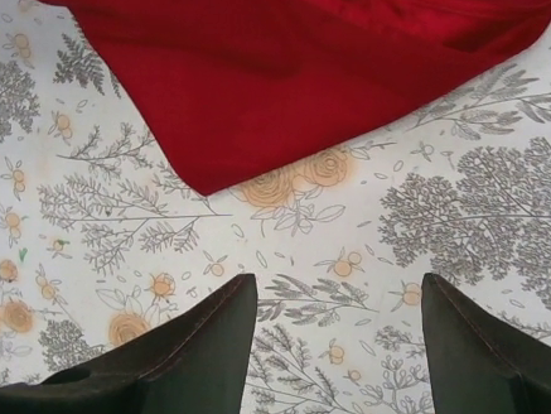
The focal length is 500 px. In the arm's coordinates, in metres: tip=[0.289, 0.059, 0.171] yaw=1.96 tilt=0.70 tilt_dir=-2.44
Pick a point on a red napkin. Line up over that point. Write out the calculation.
Red napkin: pixel (267, 38)
Where the gripper would land: (405, 199)
Offset right in the image ≈ -0.078 m
Offset up in the image ≈ 0.092 m
Image right, in the arm's axes = (cos(yaw), sin(yaw)) = (cos(1.96), sin(1.96)) = (-0.379, 0.925)
Image up, in the arm's axes = (-sin(yaw), cos(yaw)) = (-0.925, -0.379)
Move = offset right · image right + offset up · image up = -0.078 · (-0.379, 0.925) + 0.092 · (-0.925, -0.379) = (-0.056, -0.107) m
Goal = tip + move = (0.289, 0.059) + (-0.056, -0.107) = (0.233, -0.048) m
Length of the move = √((-0.056)² + (-0.107)²) = 0.121 m
Already lined up (within 0.02 m)? 0.121 ≥ 0.02, so no
